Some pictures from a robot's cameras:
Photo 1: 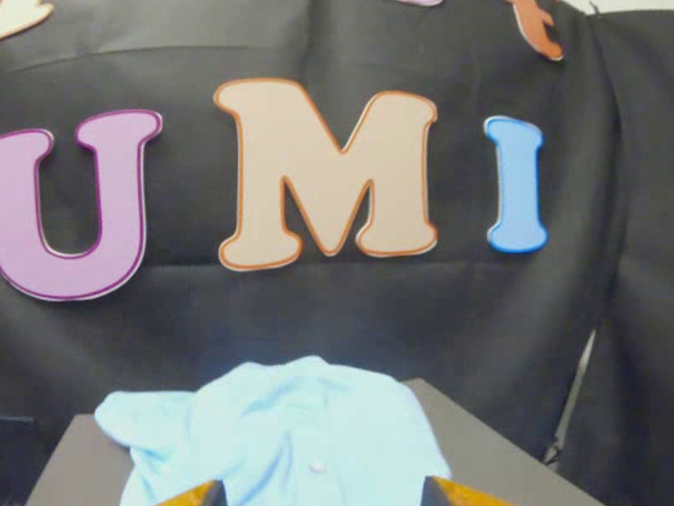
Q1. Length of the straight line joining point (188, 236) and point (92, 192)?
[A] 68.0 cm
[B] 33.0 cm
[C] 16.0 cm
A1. [C] 16.0 cm

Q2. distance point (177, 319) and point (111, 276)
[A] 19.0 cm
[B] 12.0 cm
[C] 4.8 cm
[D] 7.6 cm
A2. [B] 12.0 cm

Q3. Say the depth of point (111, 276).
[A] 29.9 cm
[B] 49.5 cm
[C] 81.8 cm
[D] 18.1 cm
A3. [B] 49.5 cm

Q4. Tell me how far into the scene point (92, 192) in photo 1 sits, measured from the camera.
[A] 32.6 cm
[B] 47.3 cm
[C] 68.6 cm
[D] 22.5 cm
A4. [B] 47.3 cm

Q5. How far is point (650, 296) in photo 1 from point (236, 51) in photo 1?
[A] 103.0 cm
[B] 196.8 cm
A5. [A] 103.0 cm

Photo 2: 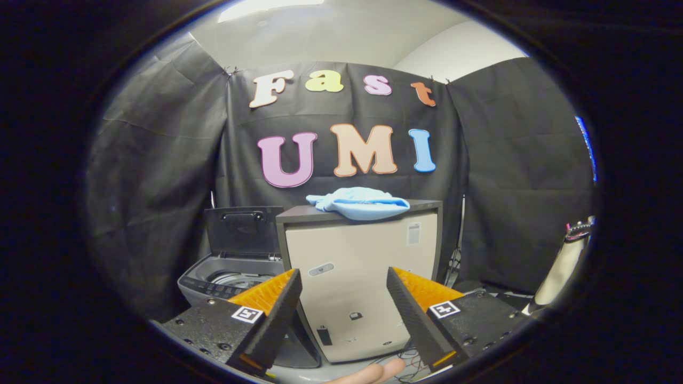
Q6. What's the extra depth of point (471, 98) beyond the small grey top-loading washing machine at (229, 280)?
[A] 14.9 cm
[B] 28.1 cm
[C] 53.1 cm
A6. [B] 28.1 cm

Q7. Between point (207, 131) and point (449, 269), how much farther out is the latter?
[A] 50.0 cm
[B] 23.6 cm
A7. [A] 50.0 cm

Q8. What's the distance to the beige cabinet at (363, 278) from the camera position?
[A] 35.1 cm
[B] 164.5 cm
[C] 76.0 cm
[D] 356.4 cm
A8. [A] 35.1 cm

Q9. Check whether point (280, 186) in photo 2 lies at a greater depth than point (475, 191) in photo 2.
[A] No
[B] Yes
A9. [A] No

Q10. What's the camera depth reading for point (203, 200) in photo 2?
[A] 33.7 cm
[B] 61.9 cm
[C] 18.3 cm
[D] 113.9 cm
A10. [B] 61.9 cm

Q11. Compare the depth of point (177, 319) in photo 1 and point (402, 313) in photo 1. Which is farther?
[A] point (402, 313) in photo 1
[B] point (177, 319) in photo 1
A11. [A] point (402, 313) in photo 1

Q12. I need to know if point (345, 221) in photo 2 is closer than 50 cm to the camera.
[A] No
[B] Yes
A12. [B] Yes

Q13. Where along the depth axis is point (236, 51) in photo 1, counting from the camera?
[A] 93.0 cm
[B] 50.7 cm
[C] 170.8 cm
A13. [B] 50.7 cm

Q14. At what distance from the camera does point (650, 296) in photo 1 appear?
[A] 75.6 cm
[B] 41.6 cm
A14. [A] 75.6 cm

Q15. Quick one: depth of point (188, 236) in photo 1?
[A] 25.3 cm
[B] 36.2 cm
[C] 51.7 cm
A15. [C] 51.7 cm

